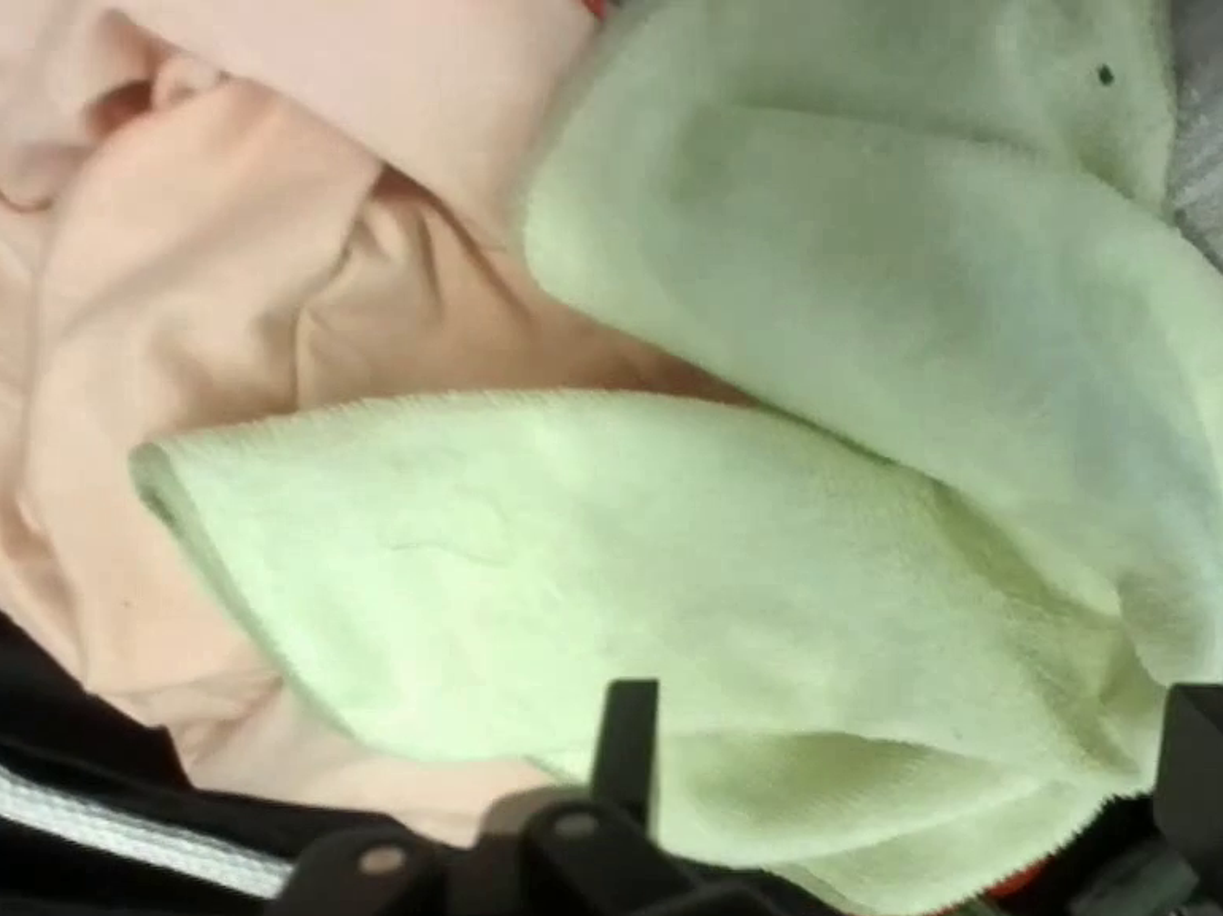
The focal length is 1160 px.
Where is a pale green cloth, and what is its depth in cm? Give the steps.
Position in the image: (904, 569)
Edges: (496, 754), (1170, 138)
Span in pixels = sqrt((1170 - 496)^2 + (754 - 138)^2) = 913 px
Real span: about 19.5 cm
Depth = focal length * real span / span in pixels = 1160 * 19.5 / 913 = 24.8 cm
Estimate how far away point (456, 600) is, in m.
0.25
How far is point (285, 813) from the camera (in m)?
0.37
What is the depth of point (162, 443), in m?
0.23
